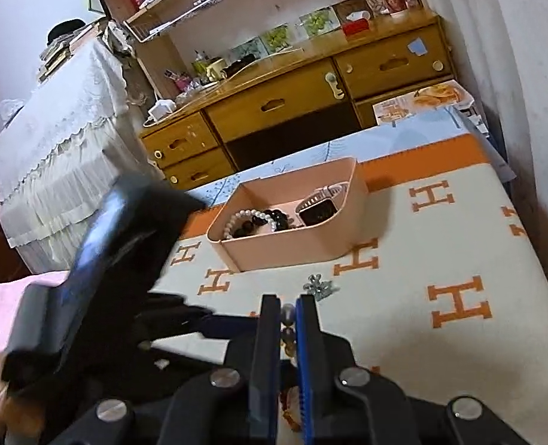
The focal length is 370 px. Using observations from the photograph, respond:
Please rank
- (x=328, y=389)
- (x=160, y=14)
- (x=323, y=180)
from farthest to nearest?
(x=160, y=14), (x=323, y=180), (x=328, y=389)

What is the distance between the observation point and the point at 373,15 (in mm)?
1252

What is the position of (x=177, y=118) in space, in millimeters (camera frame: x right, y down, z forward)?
(-358, -384, 1286)

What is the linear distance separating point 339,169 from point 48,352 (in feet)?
1.245

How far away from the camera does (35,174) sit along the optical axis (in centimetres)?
171.1

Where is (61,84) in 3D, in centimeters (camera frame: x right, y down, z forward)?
(-105.1, -66.3, 148.5)

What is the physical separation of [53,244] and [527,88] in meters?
2.187

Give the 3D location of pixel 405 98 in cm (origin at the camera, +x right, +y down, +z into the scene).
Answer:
(34.4, -32.4, 87.6)

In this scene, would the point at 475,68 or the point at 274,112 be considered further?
the point at 274,112

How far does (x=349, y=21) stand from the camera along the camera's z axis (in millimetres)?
1365

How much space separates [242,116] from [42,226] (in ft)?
4.612

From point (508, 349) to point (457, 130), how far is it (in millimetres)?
339

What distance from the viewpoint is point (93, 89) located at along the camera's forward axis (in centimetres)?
139.1

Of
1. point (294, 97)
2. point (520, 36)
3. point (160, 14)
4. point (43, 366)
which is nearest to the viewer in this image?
point (43, 366)

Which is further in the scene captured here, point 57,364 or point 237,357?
point 57,364

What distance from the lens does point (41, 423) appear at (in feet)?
0.389

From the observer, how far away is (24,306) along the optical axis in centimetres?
15.0

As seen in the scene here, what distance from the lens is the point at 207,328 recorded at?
9.64 inches

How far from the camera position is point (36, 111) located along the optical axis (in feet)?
5.344

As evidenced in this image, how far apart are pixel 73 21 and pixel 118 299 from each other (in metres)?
1.956

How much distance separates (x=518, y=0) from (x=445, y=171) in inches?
8.46

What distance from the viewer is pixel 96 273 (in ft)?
0.426
